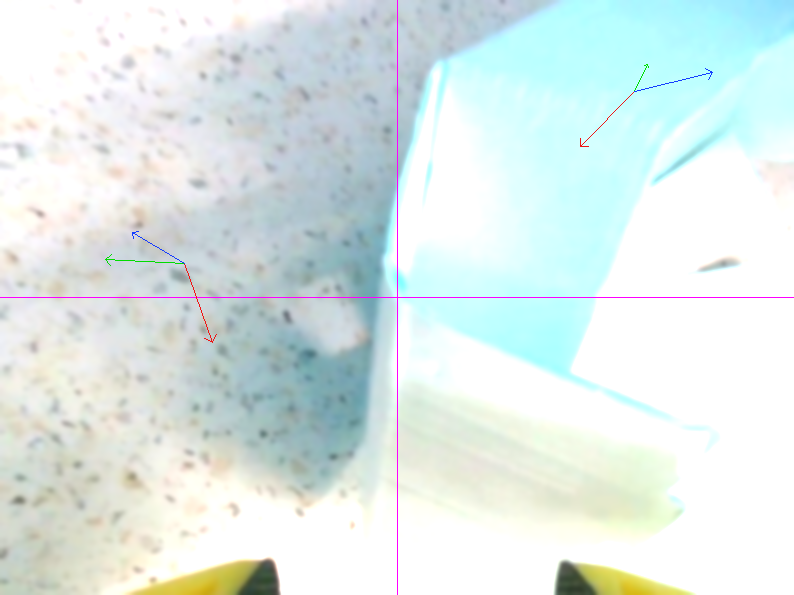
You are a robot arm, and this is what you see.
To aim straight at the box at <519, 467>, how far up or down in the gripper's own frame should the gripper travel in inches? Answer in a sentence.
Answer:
In the gripper's frame, the box at <519, 467> sits relative to its pointing line, up or down, at 0.9 inches up.
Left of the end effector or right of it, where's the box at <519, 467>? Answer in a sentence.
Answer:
Aligning the TCP with the box at <519, 467> requires a shift to the right.
